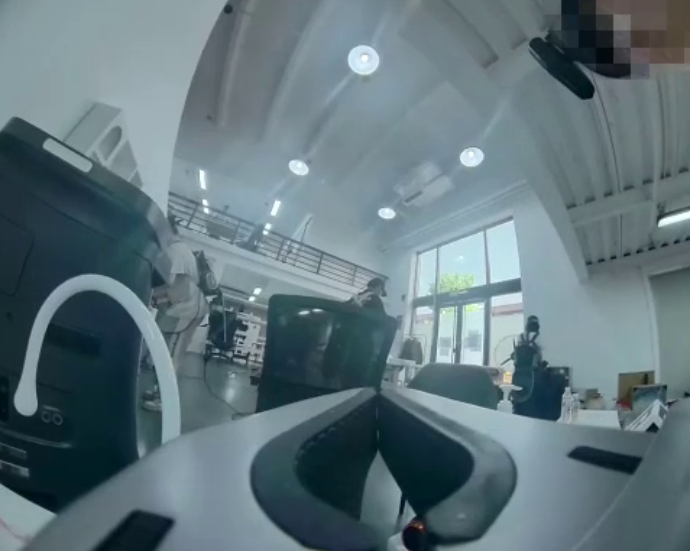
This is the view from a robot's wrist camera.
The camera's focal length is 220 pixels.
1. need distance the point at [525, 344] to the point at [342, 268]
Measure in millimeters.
5083 mm
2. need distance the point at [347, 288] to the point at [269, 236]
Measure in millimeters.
2589 mm
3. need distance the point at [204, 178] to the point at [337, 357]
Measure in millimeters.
6165 mm
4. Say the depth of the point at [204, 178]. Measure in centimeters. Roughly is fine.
497 cm
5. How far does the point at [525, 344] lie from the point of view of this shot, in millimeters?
2069 mm
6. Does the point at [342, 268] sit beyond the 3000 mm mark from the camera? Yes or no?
yes
